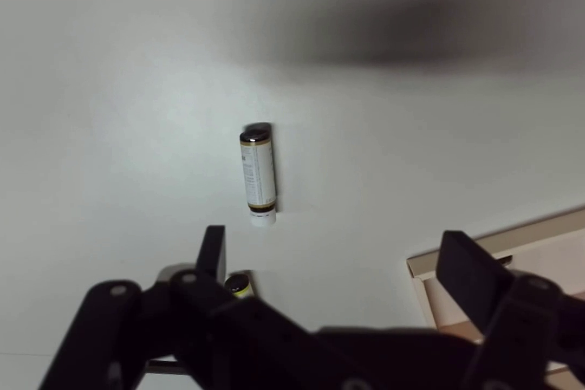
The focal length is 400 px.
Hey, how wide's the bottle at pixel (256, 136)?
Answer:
Looks like 2.4 cm.
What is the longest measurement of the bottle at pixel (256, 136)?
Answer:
Estimated 8.9 cm.
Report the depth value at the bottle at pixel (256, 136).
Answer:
Roughly 30.8 cm.
